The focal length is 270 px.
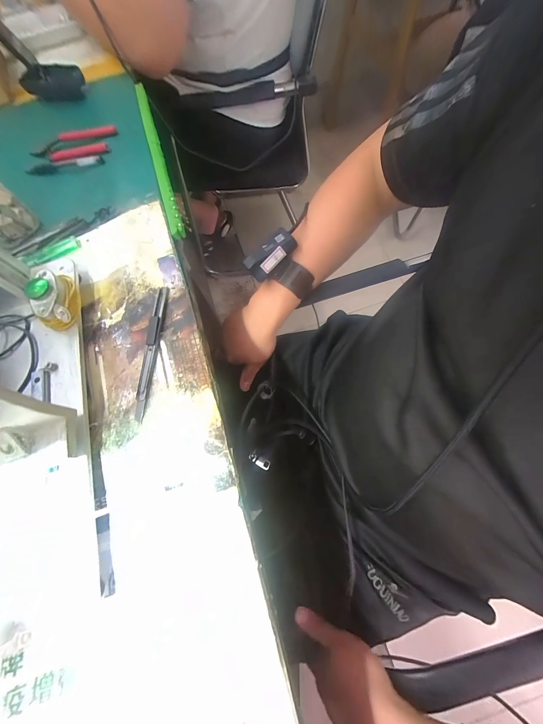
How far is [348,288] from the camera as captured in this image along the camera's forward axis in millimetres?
451

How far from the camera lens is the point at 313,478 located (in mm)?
394

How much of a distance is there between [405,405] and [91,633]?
307mm

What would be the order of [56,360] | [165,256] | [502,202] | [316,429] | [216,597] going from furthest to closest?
[316,429] > [165,256] > [56,360] > [216,597] > [502,202]

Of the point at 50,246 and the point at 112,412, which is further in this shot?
the point at 50,246

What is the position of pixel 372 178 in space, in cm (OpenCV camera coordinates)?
(12.2, -22.3, 32.2)

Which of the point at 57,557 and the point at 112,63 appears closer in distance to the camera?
the point at 57,557

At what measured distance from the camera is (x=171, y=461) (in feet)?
0.80

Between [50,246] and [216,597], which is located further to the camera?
[50,246]

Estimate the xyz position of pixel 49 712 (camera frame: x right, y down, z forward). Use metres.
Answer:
(-0.157, 0.249, 0.188)

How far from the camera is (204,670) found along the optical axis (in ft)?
0.69

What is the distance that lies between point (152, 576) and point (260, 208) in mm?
1459

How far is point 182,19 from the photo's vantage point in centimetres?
44.0

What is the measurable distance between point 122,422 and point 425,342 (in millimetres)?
284

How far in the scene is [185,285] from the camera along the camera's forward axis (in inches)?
11.87

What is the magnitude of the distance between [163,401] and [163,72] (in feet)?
2.33

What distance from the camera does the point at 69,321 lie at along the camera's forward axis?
0.884ft

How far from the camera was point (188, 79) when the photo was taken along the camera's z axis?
1.850ft

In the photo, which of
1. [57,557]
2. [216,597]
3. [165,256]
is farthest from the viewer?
[165,256]

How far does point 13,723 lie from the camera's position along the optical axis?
0.613 ft

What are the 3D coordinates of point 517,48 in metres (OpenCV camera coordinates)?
(0.162, -0.207, 0.175)

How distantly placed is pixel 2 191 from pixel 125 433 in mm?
335
